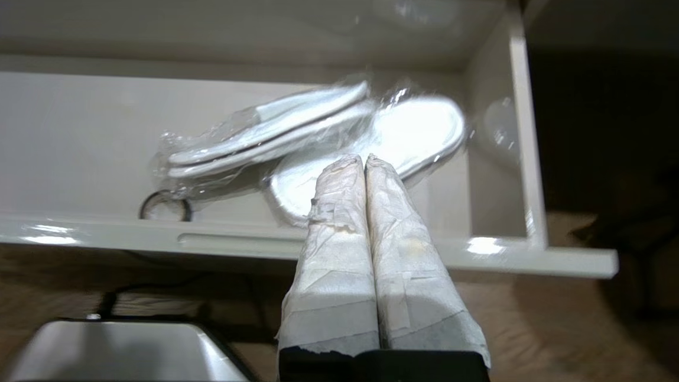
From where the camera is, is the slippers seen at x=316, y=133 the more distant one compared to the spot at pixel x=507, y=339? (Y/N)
N
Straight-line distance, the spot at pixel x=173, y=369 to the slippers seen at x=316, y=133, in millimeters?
About 430 mm
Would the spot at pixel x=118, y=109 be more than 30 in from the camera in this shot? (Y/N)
N
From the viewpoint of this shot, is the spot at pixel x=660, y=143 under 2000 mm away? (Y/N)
Y
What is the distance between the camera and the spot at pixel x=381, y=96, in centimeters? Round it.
About 56 cm
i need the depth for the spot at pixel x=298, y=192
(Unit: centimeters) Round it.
About 47 cm
